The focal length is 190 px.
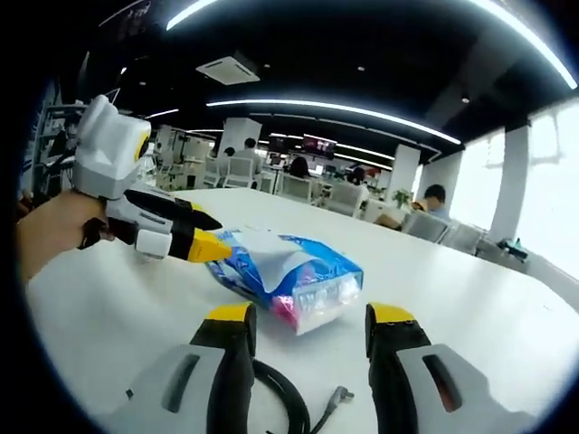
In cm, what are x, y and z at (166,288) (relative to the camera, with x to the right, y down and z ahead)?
(-18.4, 9.0, 18.9)

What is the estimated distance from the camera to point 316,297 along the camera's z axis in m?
0.175

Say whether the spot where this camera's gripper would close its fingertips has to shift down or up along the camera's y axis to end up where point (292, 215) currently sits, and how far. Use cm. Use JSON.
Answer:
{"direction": "up", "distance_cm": 7.3}

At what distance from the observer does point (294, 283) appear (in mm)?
176

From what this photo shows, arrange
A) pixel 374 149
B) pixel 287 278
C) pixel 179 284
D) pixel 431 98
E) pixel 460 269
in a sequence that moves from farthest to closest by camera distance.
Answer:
pixel 374 149, pixel 431 98, pixel 460 269, pixel 179 284, pixel 287 278

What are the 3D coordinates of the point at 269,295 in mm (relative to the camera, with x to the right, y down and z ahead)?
(-39, 78, 186)

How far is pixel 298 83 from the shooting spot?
11.374ft

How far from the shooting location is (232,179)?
349.1cm

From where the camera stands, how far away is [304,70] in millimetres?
2996

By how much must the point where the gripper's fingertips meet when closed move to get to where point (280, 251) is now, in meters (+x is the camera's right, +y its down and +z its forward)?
(-0.039, -0.021, 0.075)

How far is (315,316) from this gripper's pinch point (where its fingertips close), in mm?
58

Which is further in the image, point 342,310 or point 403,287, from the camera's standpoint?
point 403,287

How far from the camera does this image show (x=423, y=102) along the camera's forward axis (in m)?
2.784

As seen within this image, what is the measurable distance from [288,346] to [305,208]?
2.657 ft

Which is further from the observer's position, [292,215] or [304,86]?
[304,86]

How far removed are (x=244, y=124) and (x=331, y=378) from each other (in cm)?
610.2

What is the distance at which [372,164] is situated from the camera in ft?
17.625

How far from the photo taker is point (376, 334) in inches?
2.85

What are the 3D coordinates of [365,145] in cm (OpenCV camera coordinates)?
(177.9, -228.1, 531.6)

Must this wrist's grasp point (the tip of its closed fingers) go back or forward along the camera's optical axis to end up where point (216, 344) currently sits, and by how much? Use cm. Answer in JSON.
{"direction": "back", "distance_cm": 6.5}

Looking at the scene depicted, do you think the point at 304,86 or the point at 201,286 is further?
the point at 304,86

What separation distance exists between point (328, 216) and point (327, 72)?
3528mm

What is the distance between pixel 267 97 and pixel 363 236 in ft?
15.260

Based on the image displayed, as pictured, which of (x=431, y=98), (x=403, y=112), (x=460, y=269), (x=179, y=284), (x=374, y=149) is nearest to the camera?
(x=179, y=284)

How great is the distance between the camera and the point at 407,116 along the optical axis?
11.555 feet

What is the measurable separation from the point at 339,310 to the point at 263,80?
4747 millimetres

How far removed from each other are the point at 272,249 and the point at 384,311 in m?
0.143
